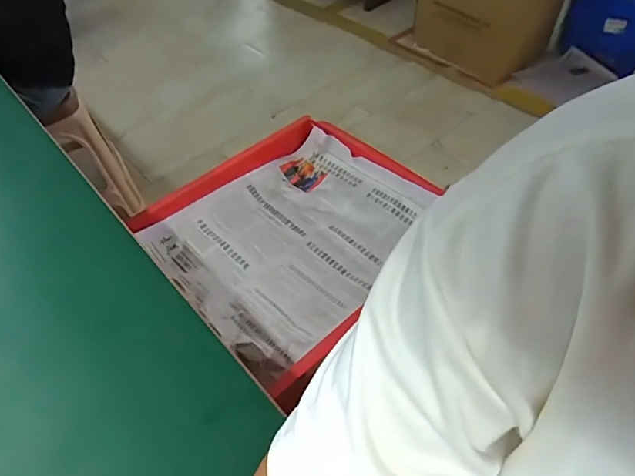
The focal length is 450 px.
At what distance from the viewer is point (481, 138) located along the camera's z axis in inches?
59.65

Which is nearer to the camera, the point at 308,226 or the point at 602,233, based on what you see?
the point at 602,233

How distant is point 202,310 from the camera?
70.7 cm

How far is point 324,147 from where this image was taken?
91.6 cm

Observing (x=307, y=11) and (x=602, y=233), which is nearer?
(x=602, y=233)

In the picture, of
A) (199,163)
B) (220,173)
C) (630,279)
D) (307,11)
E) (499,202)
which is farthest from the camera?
(307,11)

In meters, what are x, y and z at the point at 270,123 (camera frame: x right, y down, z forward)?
(-0.198, -0.477, 1.882)

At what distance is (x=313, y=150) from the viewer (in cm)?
92.8

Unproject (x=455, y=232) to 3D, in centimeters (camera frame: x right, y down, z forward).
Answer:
(6.1, -0.3, 20.6)

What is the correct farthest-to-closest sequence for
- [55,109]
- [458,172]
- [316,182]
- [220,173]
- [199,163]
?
[199,163] → [458,172] → [55,109] → [316,182] → [220,173]

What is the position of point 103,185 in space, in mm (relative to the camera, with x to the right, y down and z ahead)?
(-684, -169, 1421)

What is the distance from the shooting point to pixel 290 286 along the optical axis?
0.745m

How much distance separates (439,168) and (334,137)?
824mm

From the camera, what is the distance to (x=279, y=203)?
2.837 ft

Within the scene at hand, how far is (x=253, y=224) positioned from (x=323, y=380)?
22.50 inches

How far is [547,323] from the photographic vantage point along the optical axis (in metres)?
0.184

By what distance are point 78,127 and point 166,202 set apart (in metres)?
0.730

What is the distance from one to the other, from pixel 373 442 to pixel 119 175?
4.759 ft

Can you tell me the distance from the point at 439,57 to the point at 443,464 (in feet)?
6.581

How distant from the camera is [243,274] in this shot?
76.3 centimetres

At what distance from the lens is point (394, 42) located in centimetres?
202.8

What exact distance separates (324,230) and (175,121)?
1.147 m
